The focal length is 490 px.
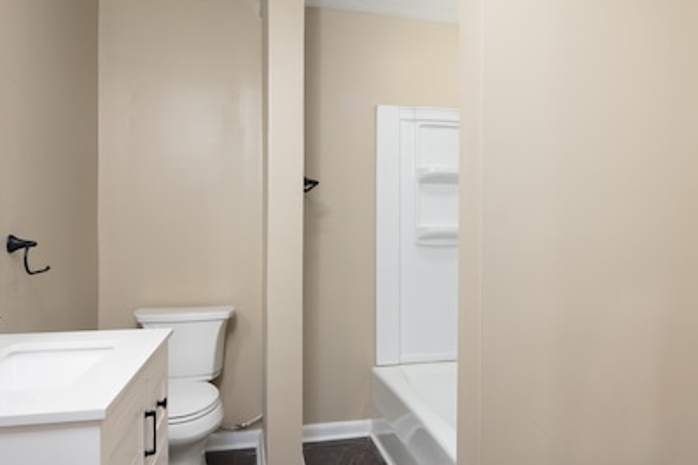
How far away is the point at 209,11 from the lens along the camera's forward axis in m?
2.78

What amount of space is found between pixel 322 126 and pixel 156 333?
65.2 inches

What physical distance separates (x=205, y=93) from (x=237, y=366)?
5.02 feet

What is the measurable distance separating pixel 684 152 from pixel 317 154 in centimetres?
187

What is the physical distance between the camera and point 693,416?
4.82 ft

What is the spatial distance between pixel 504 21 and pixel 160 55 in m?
2.05

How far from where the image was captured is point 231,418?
112 inches

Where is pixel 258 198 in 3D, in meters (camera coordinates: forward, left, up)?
(2.87, 0.51, 0.20)

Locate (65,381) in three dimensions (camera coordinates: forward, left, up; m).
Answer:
(1.31, 0.71, -0.38)

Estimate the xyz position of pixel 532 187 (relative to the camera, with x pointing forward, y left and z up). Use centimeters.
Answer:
(136, -53, 13)

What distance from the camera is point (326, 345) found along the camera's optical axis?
114 inches

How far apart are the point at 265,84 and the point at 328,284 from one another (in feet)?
3.79

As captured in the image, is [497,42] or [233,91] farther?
[233,91]

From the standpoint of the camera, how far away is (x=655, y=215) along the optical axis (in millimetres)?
1426

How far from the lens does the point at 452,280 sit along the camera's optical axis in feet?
9.93

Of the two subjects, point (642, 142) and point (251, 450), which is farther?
point (251, 450)

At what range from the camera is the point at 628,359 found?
4.69ft

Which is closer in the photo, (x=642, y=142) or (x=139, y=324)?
(x=642, y=142)

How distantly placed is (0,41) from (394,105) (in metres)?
1.90

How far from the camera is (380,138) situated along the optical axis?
291 cm

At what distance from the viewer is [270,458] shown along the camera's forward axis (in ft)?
7.62
